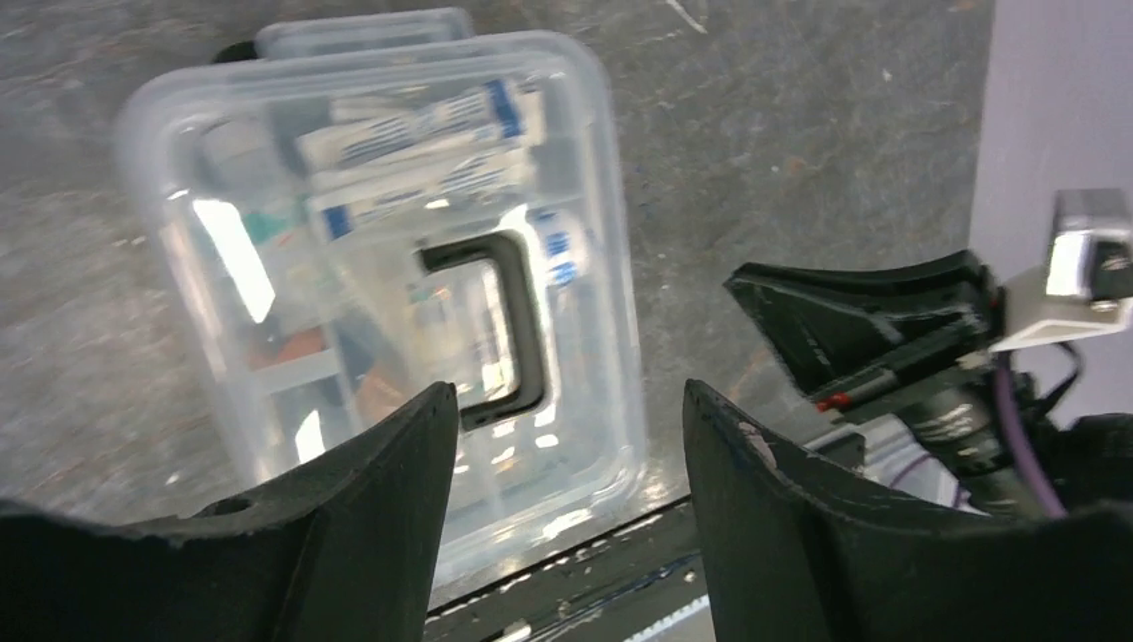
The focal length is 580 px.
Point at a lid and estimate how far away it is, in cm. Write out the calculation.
Pixel: (380, 201)
Edges: (194, 339), (632, 293)
Size in the image = √((632 - 194)² + (339 - 293)²) = 440 px
Actual size ≈ 17.2 cm
Depth = focal length × actual size / size in the image = 580 × 17.2 / 440 = 22.7 cm
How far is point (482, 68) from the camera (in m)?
0.22
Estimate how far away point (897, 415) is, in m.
0.31
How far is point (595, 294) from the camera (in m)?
0.26
